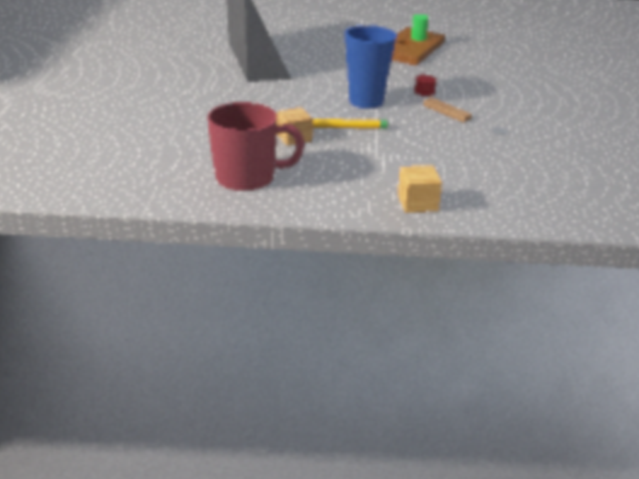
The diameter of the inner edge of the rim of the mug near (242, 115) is 0.067 m.
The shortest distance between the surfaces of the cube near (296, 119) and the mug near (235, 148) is 0.050 m.
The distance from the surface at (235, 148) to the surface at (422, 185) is 0.191 m.
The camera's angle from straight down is 56°.
